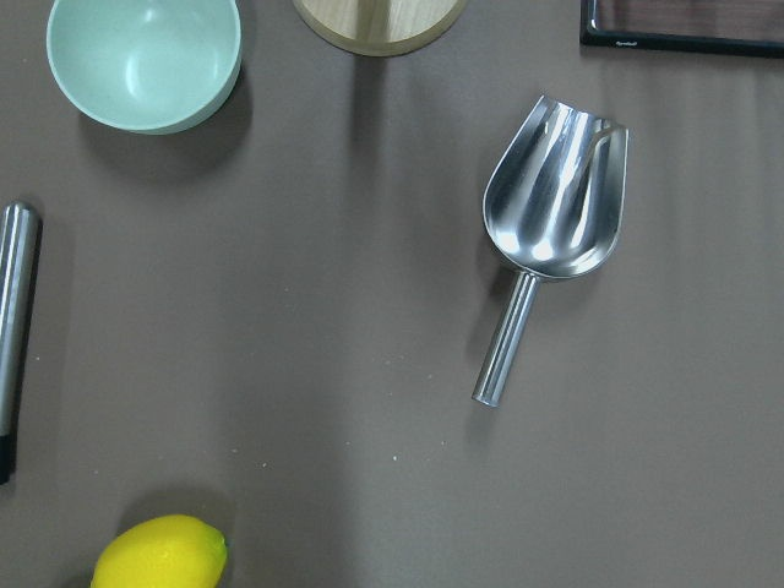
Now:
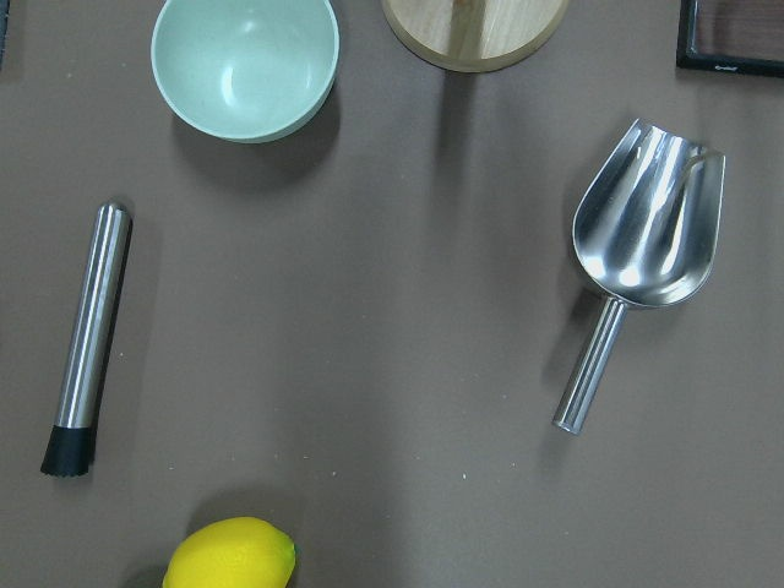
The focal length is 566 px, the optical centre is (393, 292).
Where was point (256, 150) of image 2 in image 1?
[167, 142]
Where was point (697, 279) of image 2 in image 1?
[605, 249]
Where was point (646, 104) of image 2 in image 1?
[553, 82]
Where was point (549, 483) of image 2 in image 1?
[477, 457]
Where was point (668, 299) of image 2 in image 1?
[578, 270]
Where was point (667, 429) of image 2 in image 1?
[587, 397]
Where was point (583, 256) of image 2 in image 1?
[496, 232]
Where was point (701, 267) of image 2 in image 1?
[609, 238]
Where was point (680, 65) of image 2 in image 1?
[584, 42]
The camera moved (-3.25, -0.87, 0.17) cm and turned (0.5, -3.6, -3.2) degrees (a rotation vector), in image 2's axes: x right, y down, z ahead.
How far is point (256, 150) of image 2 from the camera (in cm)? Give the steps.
Same point in image 1: (167, 142)
Lens distortion: small
Corrected for the turn = (167, 142) rotated by (-0.5, 3.6, 3.2) degrees = (216, 139)
Disparity in x = 216 - 256 = -40 px
Pixels from centre = 216 - 393 = -177 px
Depth = (focal length × move right - pixels from centre × move ahead) / disparity = (566 × (-3.25) - (-177) × 0.17) / (-40) = (-1839.5 - (-30.09)) / (-40) = -1809.41 / (-40) = 45.2 cm
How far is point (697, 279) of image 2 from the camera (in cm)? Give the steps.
Same point in image 1: (605, 249)
Lens distortion: small
Corrected for the turn = (605, 249) rotated by (-0.5, 3.6, 3.2) degrees = (648, 266)
Disparity in x = 648 - 697 = -49 px
Pixels from centre = 648 - 393 = 255 px
Depth = (focal length × move right - pixels from centre × move ahead) / disparity = (566 × (-3.25) - 255 × 0.17) / (-49) = (-1839.5 - 43.35) / (-49) = -1882.85 / (-49) = 38.4 cm
